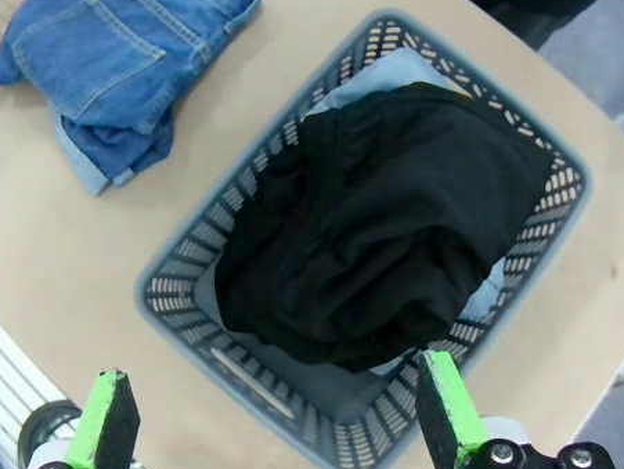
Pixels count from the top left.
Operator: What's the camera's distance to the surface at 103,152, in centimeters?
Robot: The camera is 45.6cm from the surface at 103,152.
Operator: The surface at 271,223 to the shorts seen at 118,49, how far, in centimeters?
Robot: Estimated: 25.1cm.
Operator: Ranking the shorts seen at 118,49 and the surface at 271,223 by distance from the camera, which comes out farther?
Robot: That would be the shorts seen at 118,49.
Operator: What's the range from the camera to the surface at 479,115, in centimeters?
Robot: 33.8cm, roughly.
